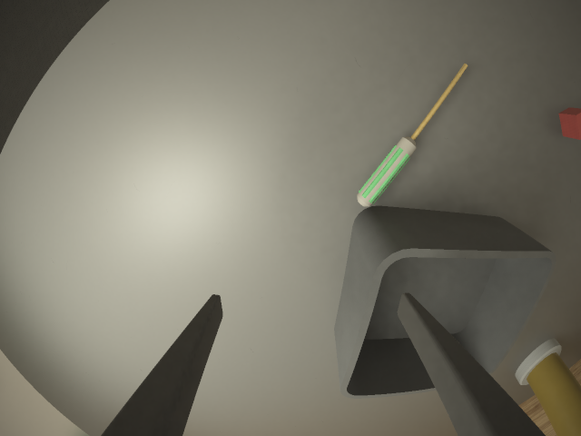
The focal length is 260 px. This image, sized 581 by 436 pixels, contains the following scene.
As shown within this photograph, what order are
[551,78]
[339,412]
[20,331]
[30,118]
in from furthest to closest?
[20,331] > [339,412] > [30,118] > [551,78]

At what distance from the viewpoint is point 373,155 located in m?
0.160

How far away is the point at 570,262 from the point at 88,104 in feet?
1.690

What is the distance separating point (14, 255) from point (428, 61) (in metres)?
0.516

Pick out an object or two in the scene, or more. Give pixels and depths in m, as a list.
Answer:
- bin [443, 286]: 0.189 m
- screwdriver [398, 156]: 0.147 m
- block [568, 123]: 0.122 m

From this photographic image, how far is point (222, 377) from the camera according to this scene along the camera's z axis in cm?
25.1

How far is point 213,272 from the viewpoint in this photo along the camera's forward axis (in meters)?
0.198

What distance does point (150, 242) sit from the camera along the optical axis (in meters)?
0.192

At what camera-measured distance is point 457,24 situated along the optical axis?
12.0 centimetres

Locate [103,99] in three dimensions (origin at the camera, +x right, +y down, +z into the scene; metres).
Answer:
(-0.145, -0.092, 0.152)

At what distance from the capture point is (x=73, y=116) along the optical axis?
0.156 metres

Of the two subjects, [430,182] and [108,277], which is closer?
[430,182]

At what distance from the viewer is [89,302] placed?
0.751ft

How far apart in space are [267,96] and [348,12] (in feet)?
0.255

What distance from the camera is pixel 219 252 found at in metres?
0.191

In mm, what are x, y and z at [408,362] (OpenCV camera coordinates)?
(99, 122, 183)

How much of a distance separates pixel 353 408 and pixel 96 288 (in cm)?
33.5
